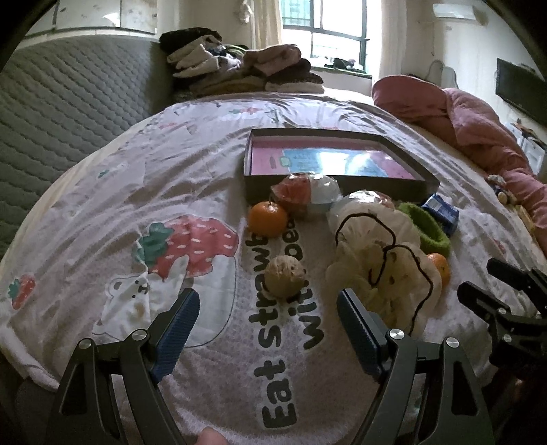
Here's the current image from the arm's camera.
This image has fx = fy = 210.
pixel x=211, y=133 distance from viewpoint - 45.9 cm
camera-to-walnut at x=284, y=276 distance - 15.7 cm
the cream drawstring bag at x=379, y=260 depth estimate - 14.2 cm
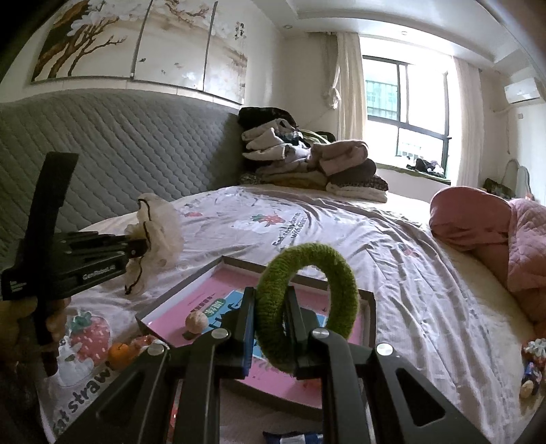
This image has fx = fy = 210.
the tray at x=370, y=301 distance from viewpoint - 31.2 cm
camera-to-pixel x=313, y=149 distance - 122.9 cm
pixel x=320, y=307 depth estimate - 32.7 cm
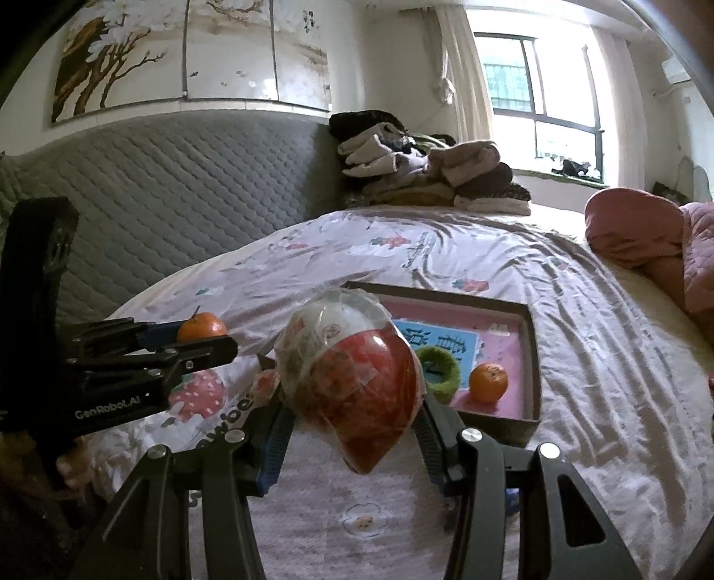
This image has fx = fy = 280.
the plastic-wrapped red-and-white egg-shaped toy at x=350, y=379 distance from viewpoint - 8.2 cm
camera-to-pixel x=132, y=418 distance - 8.4 cm
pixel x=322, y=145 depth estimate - 128.1 cm
